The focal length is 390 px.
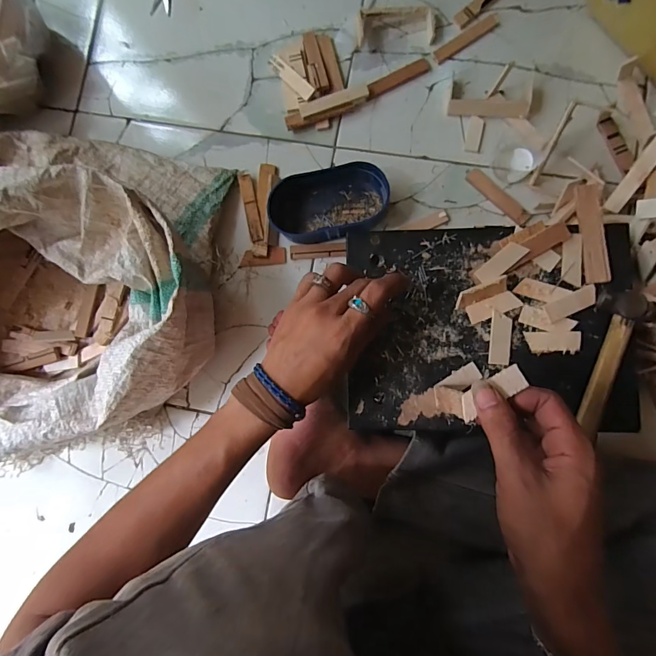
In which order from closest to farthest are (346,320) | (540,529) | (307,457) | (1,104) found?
(540,529) → (346,320) → (307,457) → (1,104)

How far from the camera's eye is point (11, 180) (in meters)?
0.398

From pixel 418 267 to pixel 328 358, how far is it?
0.149 metres

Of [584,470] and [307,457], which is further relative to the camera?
[307,457]

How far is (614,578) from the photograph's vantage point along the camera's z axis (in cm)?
40.1

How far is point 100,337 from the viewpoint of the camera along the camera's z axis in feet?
1.775

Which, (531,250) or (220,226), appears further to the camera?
(220,226)

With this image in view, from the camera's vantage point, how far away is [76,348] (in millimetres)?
548

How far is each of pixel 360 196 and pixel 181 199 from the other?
0.811ft

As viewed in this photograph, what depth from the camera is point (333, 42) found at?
55.3 cm

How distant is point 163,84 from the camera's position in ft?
1.879

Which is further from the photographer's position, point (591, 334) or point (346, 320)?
point (591, 334)

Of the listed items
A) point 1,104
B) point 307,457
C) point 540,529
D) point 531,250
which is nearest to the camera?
point 540,529

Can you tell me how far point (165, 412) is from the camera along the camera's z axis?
54.7cm

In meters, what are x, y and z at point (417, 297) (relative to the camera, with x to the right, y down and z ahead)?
(0.091, -0.031, 0.394)

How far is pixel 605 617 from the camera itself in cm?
22.6

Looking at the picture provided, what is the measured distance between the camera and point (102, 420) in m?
0.442

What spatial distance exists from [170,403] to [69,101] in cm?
46.9

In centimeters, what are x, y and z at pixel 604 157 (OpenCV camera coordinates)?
(35.8, -22.0, 50.3)

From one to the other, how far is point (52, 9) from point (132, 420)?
0.616 meters

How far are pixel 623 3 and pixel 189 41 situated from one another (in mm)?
570

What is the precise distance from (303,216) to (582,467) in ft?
1.407

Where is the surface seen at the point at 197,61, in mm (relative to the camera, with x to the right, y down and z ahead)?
(-192, -392, 572)
